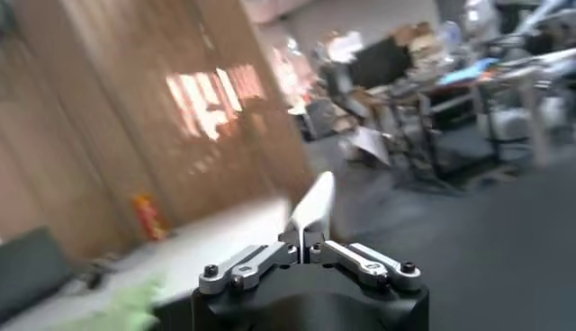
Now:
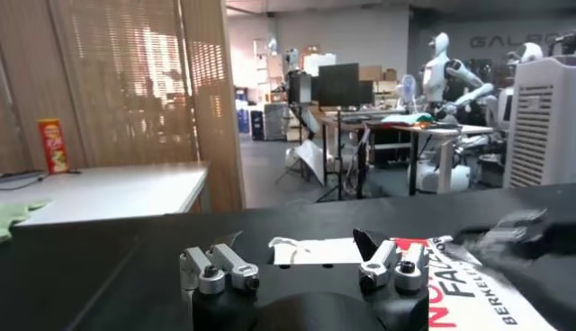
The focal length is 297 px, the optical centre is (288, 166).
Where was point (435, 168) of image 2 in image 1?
[516, 112]
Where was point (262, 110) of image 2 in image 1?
[304, 112]
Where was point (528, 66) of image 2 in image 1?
out of view
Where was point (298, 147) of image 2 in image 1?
[351, 137]
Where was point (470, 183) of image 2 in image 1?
[566, 113]
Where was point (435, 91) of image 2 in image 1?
[488, 28]
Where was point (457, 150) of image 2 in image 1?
[540, 85]
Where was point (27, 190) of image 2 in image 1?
[143, 266]
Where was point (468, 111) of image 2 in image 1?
[537, 35]
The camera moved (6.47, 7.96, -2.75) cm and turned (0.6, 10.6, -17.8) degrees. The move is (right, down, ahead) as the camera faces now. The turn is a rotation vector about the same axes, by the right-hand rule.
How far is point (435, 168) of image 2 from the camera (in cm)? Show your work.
In image 1: (516, 112)
Lens distortion: small
Without the rotation = (516, 112) rotated by (-0.6, -10.6, 17.8) degrees = (444, 177)
Disparity in x = 444 - 435 = 9 px, too small to triangulate
Depth ≈ 286.5 cm
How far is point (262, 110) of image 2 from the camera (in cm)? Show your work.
In image 1: (304, 112)
Lens distortion: small
Without the rotation = (304, 112) rotated by (-0.6, -10.6, 17.8) degrees = (265, 114)
Disparity in y = 114 - 110 = 4 px, too small to triangulate
Depth ≈ 647.4 cm
